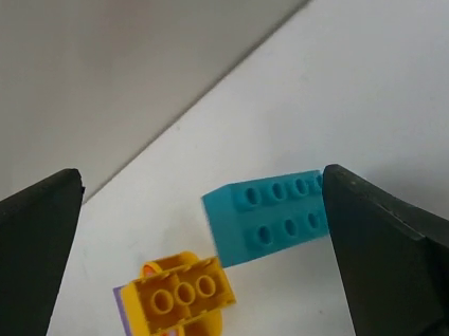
(1) Relative to the hand, does the teal brick fall on the left or right?
Solution: right
(2) The teal brick is how far from the camera? Report lengths in cm.
Solution: 17.4
